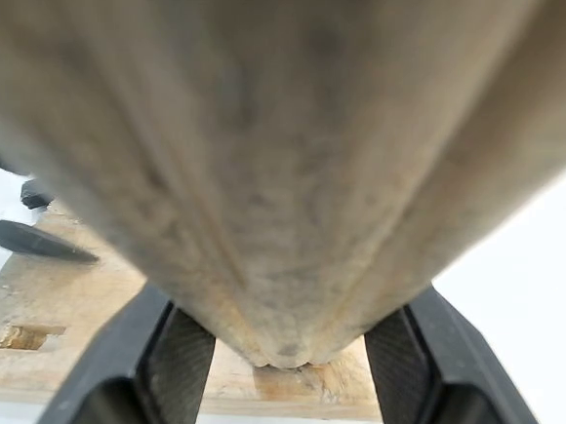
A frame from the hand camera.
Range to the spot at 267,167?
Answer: approx. 1.6 inches
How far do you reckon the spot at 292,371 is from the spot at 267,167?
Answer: approx. 3.4 inches
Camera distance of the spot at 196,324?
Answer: approx. 2.8 inches
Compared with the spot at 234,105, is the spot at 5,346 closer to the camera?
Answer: no
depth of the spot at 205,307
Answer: approx. 2.5 inches
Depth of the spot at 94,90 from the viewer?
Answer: approx. 1.5 inches
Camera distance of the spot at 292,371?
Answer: approx. 4.0 inches
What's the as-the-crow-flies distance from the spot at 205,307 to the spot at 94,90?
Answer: approx. 1.8 inches
